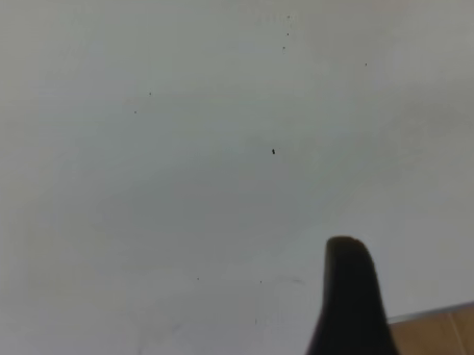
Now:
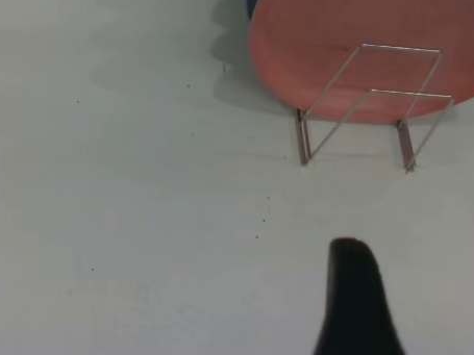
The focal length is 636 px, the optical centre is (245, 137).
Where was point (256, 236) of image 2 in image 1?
[285, 45]
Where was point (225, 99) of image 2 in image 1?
out of view
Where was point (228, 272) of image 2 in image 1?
[266, 74]
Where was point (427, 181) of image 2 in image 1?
out of view
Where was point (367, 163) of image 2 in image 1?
out of view
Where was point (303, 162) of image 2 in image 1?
out of view
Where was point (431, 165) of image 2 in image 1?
out of view
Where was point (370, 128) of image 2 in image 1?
out of view
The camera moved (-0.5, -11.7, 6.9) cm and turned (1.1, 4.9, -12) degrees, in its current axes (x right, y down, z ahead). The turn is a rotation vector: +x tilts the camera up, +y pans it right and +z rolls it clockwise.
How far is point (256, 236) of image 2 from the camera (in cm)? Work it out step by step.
Match in image 1: (285, 45)
Lens distortion: small
With the camera's turn undone = (285, 45) rotated by (-1.1, -4.9, 12) degrees = (248, 62)
Shift in y = 62 - 236 = -174 px
Pixels from centre = 62 - 137 = -75 px
Depth = (focal length * move down - pixels from centre * move ahead) / shift = (636 * (-11.7) - (-75) * 6.9) / (-174) = (-7441.2 - (-517.5)) / (-174) = -6923.7 / (-174) = 39.8 cm
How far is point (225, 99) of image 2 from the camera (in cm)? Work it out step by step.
Match in image 1: out of view, so can't triangulate
Depth: about 44.3 cm
